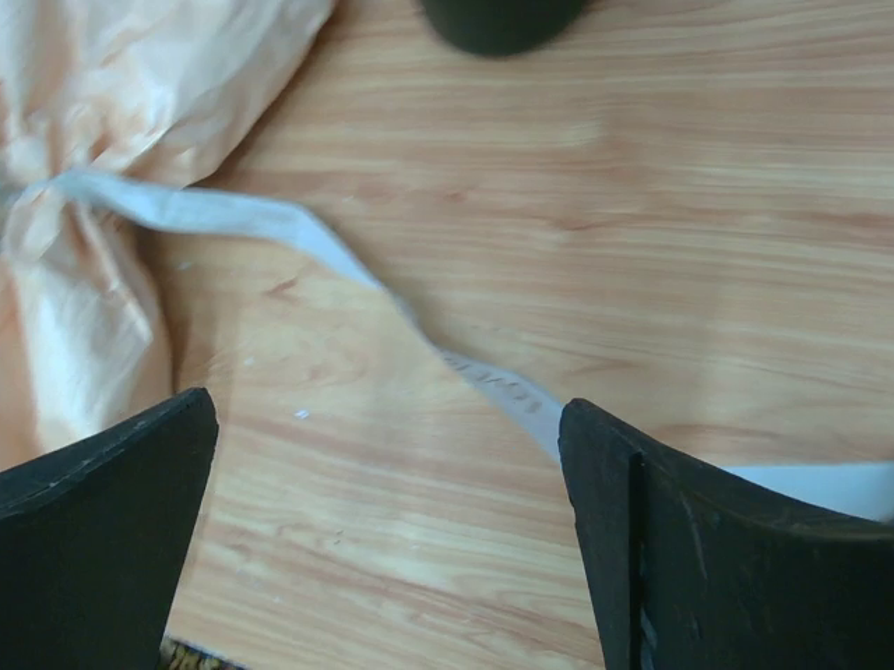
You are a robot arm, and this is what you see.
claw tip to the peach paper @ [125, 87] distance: 27.2 centimetres.
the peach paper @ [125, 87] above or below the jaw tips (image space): Above.
